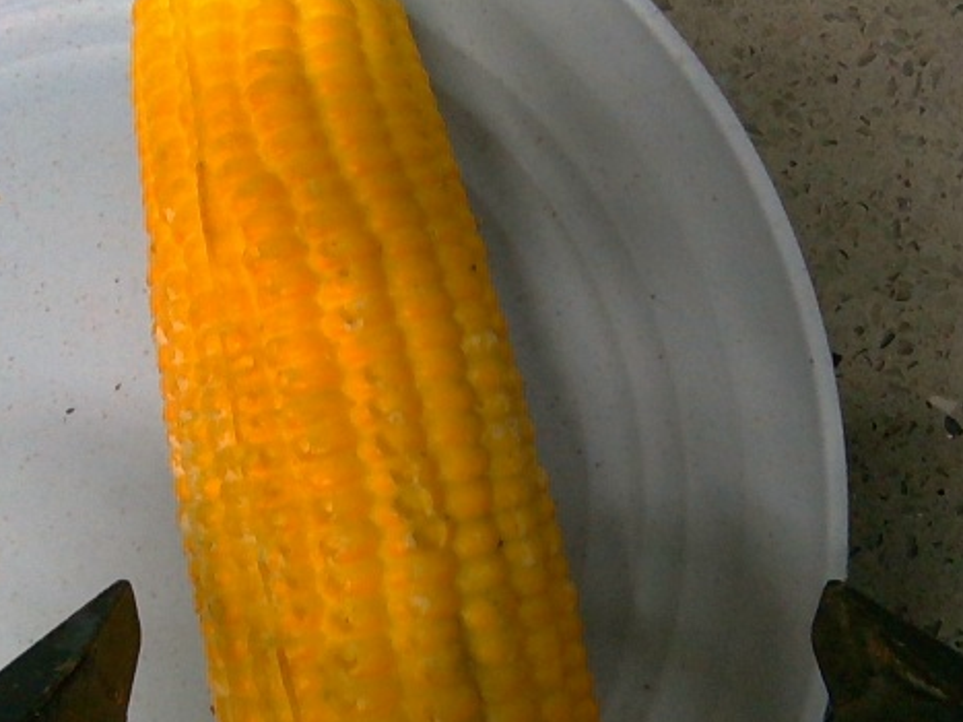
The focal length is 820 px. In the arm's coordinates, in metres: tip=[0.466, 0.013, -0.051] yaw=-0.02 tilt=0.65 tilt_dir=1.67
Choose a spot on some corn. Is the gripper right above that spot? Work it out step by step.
Corn: pixel (372, 450)
Going straight down, the gripper lands at: (455, 603)
Offset right in the picture ≈ -0.009 m
Offset up in the picture ≈ 0.018 m
Picture right, in the arm's axes = (cos(yaw), sin(yaw)) = (cos(-0.02), sin(-0.02)) = (1.000, -0.020)
Picture up, in the arm's axes = (-sin(yaw), cos(yaw)) = (0.020, 1.000)
Move = offset right × picture right + offset up × picture up = -0.009 × (1.000, -0.020) + 0.018 × (0.020, 1.000) = (-0.009, 0.018) m
Goal = tip + move = (0.466, 0.013) + (-0.009, 0.018) = (0.457, 0.031) m
Length of the move = √((-0.009)² + 0.018²) = 0.02012 m
Lined up (within 0.02 m)? 0.02012 ≥ 0.02, so no
